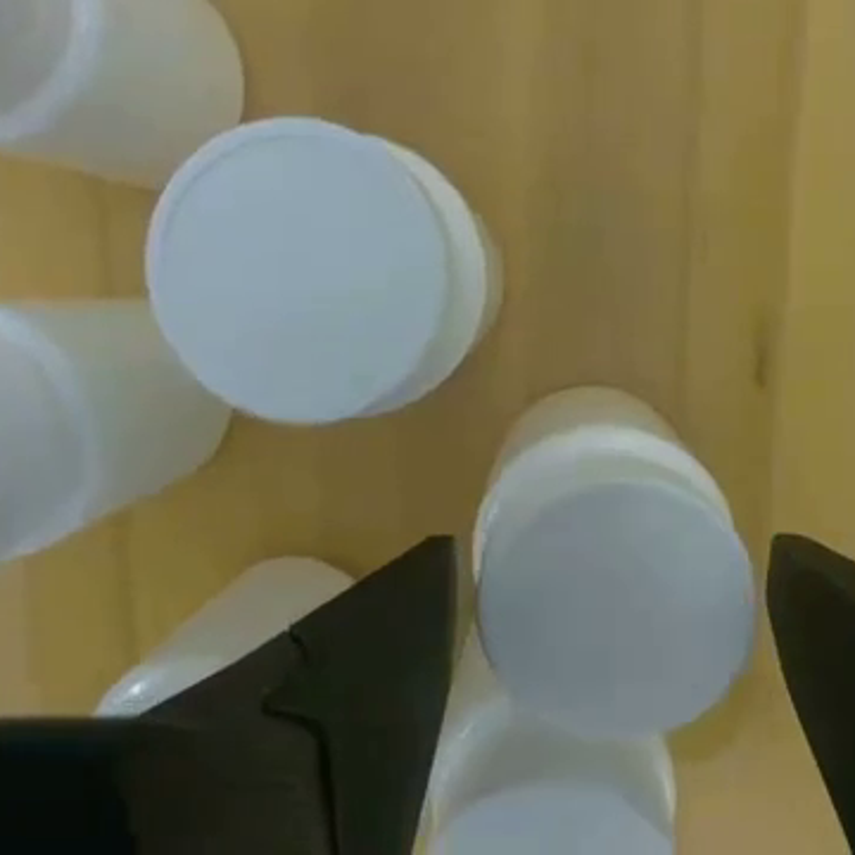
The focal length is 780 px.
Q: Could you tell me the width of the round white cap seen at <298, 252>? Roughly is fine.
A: Somewhere near 35 millimeters.
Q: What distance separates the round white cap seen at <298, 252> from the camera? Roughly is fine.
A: It's roughly 89 millimeters from the lens.
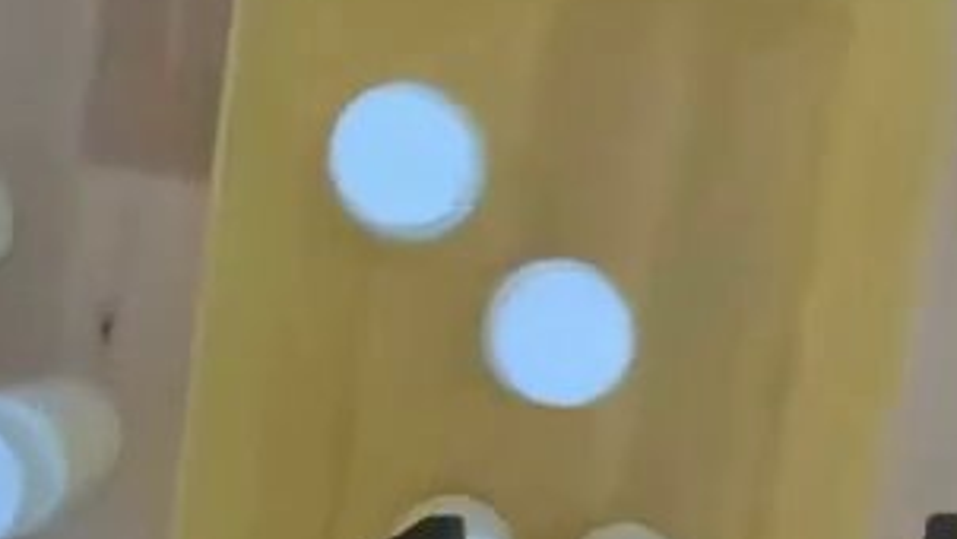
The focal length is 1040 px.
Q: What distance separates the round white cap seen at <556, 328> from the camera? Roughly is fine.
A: It's roughly 261 millimeters from the lens.
